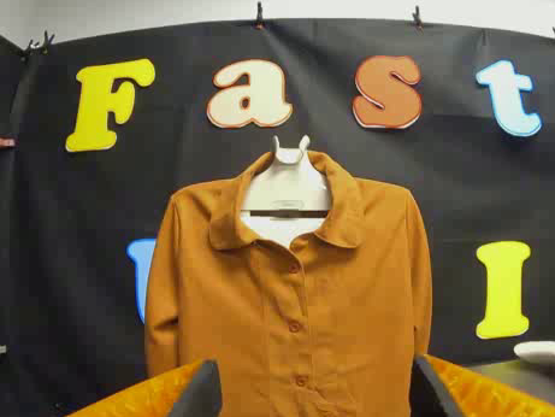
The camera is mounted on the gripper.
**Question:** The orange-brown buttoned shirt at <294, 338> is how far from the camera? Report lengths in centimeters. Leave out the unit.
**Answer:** 52.2

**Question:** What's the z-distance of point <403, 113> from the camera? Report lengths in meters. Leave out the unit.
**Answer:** 1.028

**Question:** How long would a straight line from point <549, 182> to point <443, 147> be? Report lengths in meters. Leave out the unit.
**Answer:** 0.361

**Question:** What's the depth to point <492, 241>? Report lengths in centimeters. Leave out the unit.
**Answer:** 95.8

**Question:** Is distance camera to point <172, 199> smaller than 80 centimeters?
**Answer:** yes

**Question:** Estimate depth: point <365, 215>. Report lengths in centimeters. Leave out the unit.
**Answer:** 56.8

